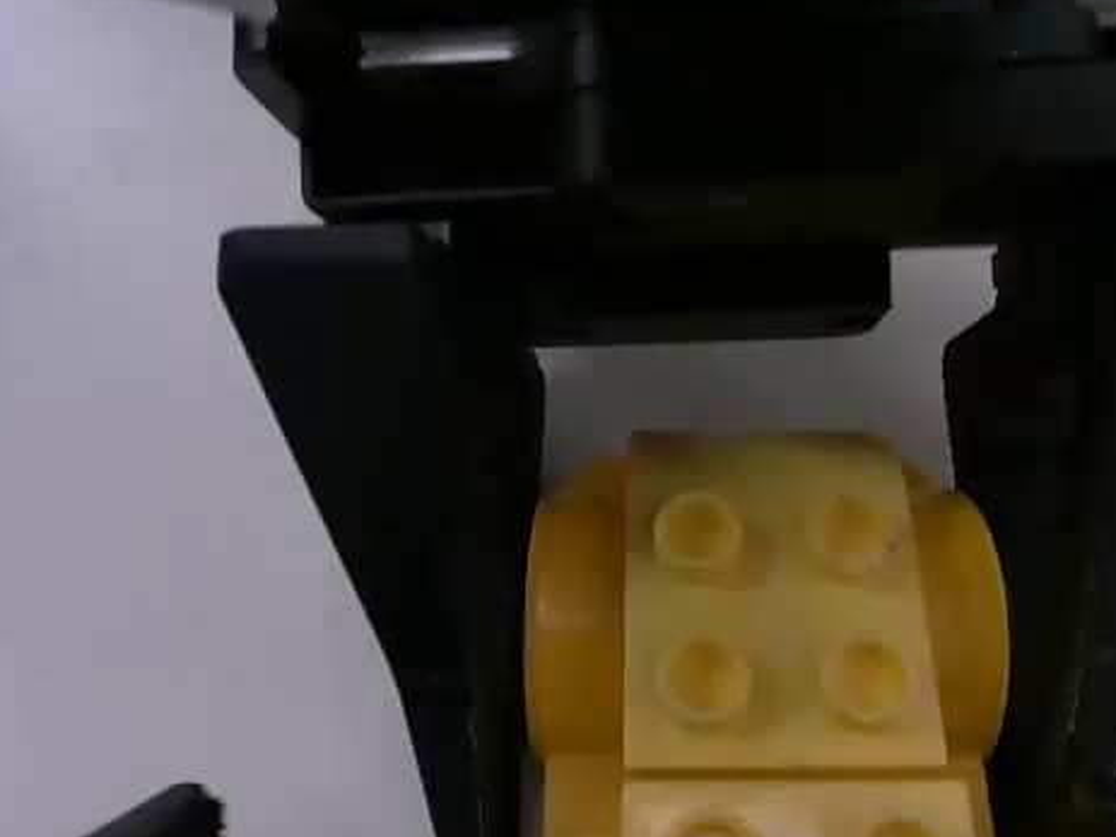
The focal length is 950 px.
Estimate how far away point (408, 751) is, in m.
0.13
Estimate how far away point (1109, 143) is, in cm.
7.9
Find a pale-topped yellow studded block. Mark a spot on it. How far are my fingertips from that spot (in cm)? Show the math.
Where the fingertips would meet: at (641, 833), depth ≈ 9.5 cm
Pale-topped yellow studded block: at (779, 645), depth ≈ 9.7 cm
Forward = object depth - fingertip depth = 9.7 - 9.5 = 0.2 cm
Right of the fingertips ≈ 1.4 cm
Down from the fingertips ≈ -1.8 cm
Total distance = sqrt(forward^2 + right^2 + down^2) = sqrt(0.2^2 + 1.4^2 + (-1.8)^2) = 2.3 cm
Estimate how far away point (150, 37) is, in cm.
21.5
